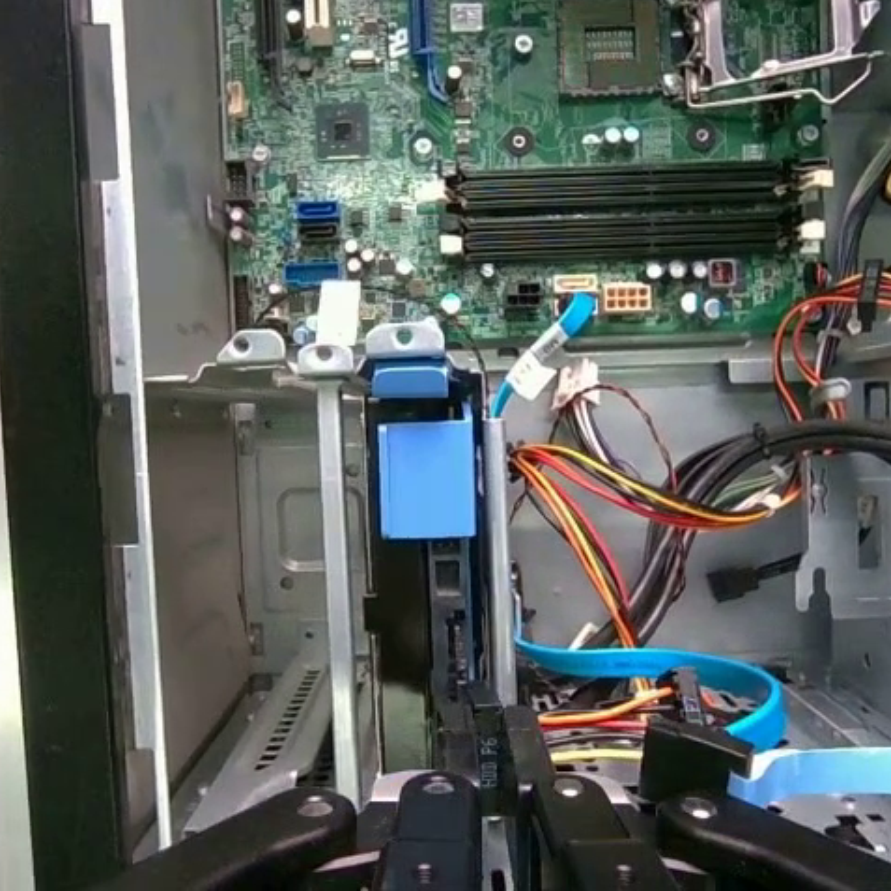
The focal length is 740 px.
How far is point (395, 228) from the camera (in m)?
0.304
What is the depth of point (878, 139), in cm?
31.2
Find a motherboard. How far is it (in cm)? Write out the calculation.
Pixel: (490, 157)
Edge pixels: (226, 169), (802, 169)
Size in the image = 802 − 226 = 576 px
Real size ≈ 22.9 cm
Depth = focal length × real size / size in the image = 740 × 22.9 / 576 = 29.4 cm
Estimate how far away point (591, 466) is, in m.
0.255
